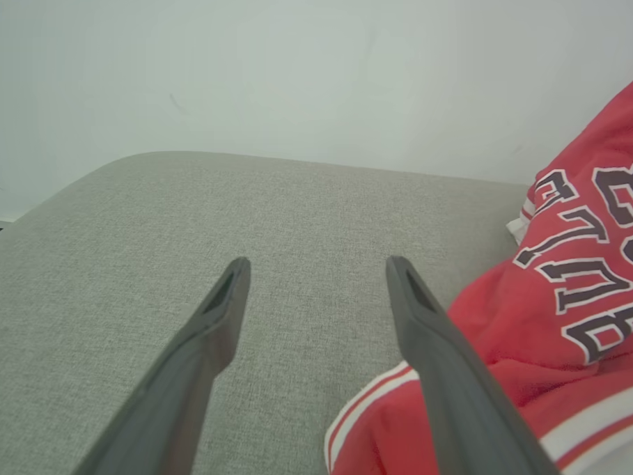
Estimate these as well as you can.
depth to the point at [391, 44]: 20.0 in
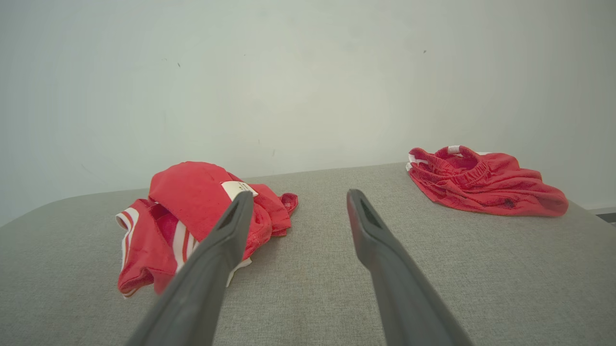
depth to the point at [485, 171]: 12.0 in
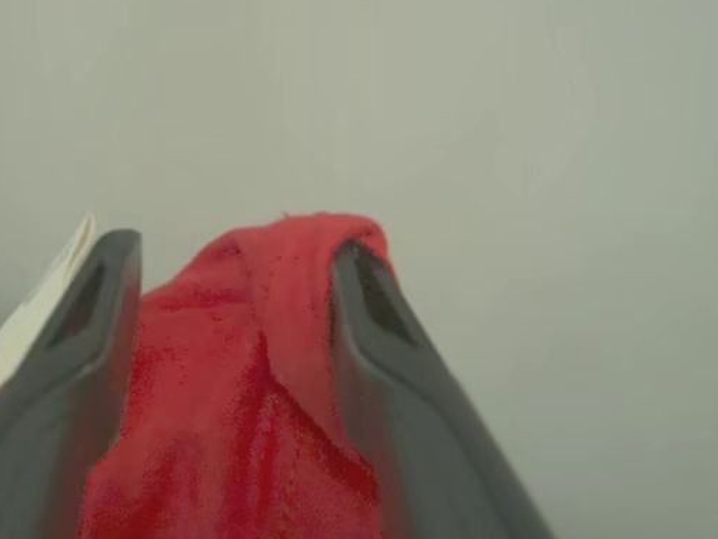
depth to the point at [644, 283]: 13.9 in
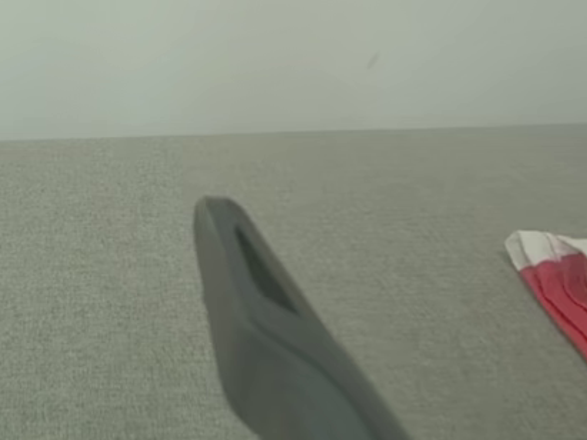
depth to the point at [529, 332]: 12.8 in
